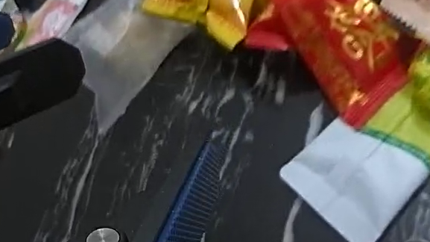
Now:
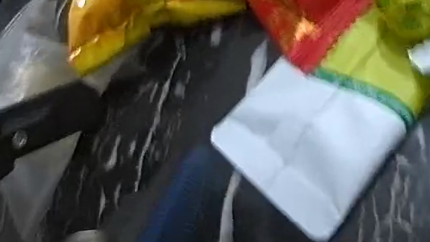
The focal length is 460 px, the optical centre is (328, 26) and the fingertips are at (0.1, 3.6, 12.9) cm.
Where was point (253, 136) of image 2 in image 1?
[314, 174]
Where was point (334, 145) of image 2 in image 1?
[377, 183]
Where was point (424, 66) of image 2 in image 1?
out of view
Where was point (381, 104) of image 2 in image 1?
[411, 155]
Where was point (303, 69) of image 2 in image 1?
[354, 126]
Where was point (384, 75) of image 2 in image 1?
[415, 134]
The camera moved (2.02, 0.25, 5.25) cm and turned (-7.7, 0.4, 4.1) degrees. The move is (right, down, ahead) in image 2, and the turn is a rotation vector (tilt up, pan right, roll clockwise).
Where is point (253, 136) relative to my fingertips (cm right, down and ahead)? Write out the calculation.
Match in image 1: (314, 174)
Lens distortion: small
Without the rotation = (314, 174) rotated by (7.7, -0.4, -4.1) degrees = (319, 109)
Disparity in x = 319 − 253 = 66 px
Pixels from centre = 319 − 328 = -9 px
Depth = (focal length × move right − pixels from centre × move ahead) ÷ disparity = (460 × 2.02 − (-9) × 5.25) ÷ 66 = (929.2 − (-47.25)) ÷ 66 = 976.45 ÷ 66 = 14.8 cm
Right of the camera = (x − centre x) × depth ÷ focal length = (253 − 328) × 14.8 ÷ 460 = -2.4 cm
Down from the camera = (y − centre y) × depth ÷ focal length = (136 − 26) × 14.8 ÷ 460 = 3.5 cm
Offset = (right, down, depth) − fingertips = (-2.4, 3.5, 14.8) − (0.1, 3.6, 12.9) = (-2.5, -0.1, 1.9) cm
Would closing now pinch that exact spot? no
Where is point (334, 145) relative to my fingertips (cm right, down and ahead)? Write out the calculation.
Match in image 1: (377, 183)
Lens distortion: small
Without the rotation = (377, 183) rotated by (7.7, -0.4, -4.1) degrees = (381, 113)
Disparity in x = 381 − 334 = 47 px
Pixels from centre = 381 − 328 = 53 px
Depth = (focal length × move right − pixels from centre × move ahead) ÷ disparity = (460 × 2.02 − 53 × 5.25) ÷ 47 = (929.2 − 278.25) ÷ 47 = 650.95 ÷ 47 = 13.9 cm
Right of the camera = (x − centre x) × depth ÷ focal length = (334 − 328) × 13.9 ÷ 460 = 0.2 cm
Down from the camera = (y − centre y) × depth ÷ focal length = (145 − 26) × 13.9 ÷ 460 = 3.6 cm
Offset = (right, down, depth) − fingertips = (0.2, 3.6, 13.9) − (0.1, 3.6, 12.9) = (0.1, 0.0, 1.0) cm
Would closing now pinch that exact spot? maybe
